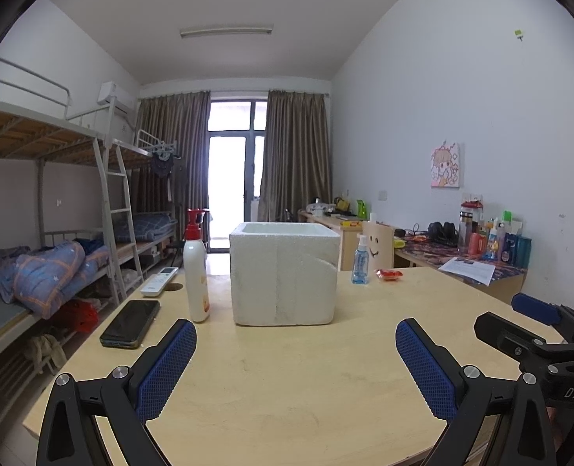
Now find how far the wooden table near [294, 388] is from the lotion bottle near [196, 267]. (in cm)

25

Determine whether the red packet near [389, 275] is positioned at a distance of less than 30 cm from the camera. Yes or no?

no

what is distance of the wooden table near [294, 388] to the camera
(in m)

0.25

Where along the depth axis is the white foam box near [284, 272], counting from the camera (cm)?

38

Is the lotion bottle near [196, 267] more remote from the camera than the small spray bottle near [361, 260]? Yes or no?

no

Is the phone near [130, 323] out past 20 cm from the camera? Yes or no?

yes

